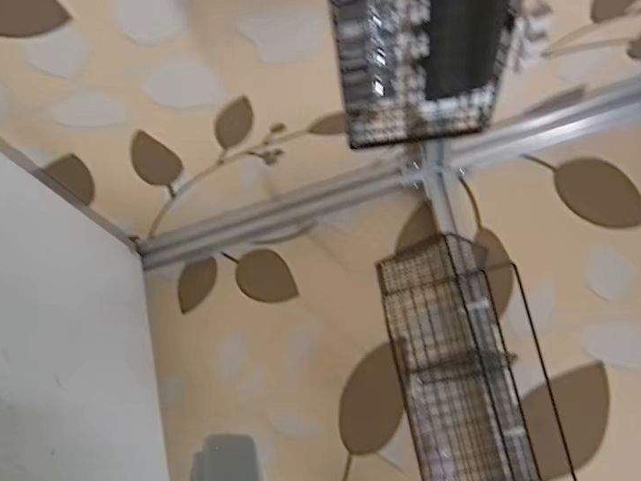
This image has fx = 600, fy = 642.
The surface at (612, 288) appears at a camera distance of 29.6 in.
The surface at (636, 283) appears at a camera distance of 29.6 in.
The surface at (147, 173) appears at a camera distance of 27.6 in.
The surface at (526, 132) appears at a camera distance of 32.0 in.
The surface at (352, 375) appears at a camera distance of 30.4 in.
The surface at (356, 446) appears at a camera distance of 29.1 in.
